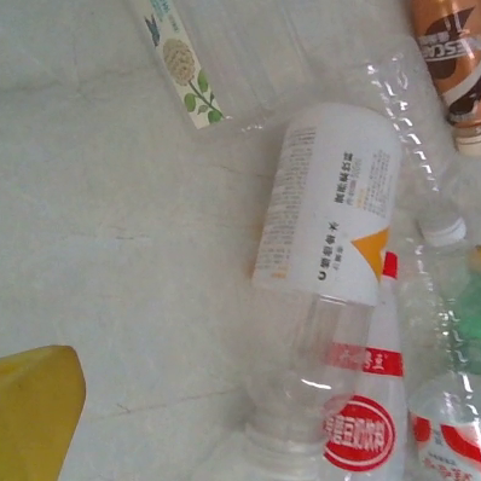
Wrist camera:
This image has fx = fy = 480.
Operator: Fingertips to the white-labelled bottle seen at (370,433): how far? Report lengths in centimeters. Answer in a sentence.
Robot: It measures 18.7 cm.
